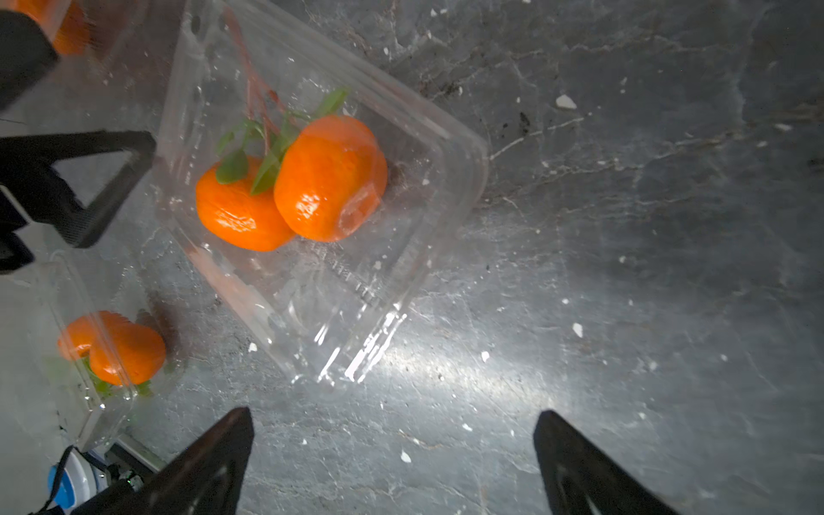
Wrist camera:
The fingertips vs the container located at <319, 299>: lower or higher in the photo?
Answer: The fingertips are lower in the photo.
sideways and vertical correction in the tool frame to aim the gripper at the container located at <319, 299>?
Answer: Move 6.1 cm to the left and 3.6 cm down.
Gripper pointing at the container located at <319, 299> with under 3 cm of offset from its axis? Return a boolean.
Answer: false
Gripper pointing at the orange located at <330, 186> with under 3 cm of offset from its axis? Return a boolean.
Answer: false
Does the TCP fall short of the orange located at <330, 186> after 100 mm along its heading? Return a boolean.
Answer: false
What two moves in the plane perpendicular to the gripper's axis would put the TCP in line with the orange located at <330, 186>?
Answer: The sideways and vertical offset from the gripper's axis to the orange located at <330, 186> is 3.3 cm to the left and 5.4 cm up.
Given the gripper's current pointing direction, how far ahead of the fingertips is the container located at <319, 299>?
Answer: About 12.1 cm along the axis.
